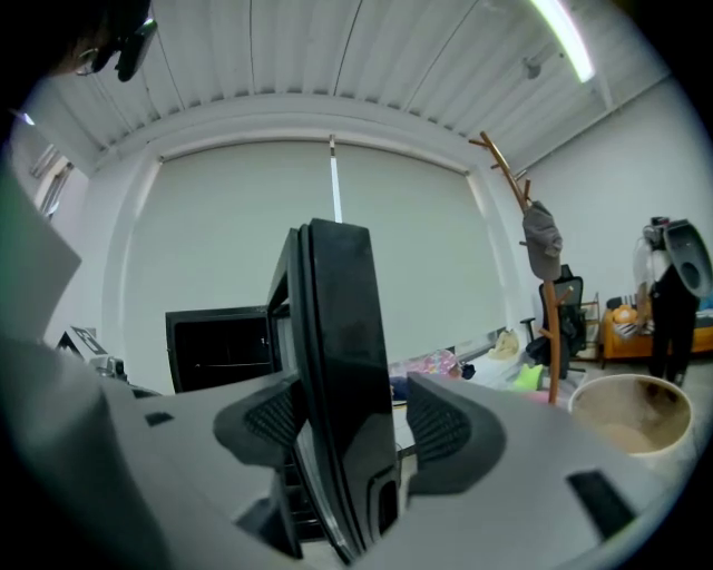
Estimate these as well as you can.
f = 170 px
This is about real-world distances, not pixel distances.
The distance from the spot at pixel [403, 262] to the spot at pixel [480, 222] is 4.2 feet.
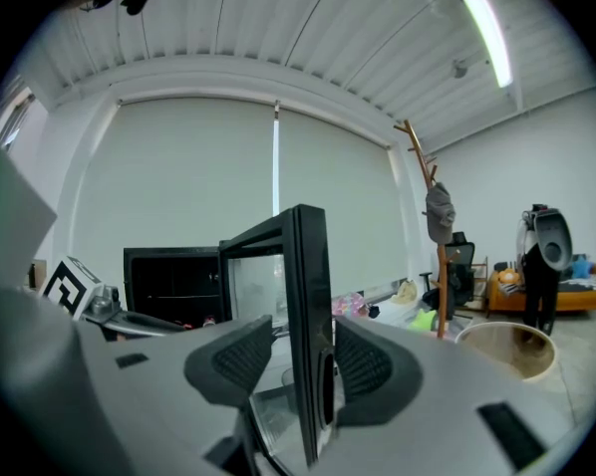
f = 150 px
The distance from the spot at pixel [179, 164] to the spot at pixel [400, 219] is 8.1 feet.
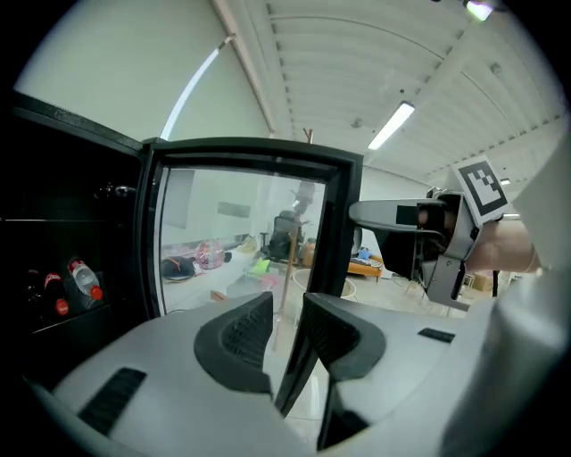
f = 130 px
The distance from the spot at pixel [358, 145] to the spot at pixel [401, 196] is 6.1 feet.
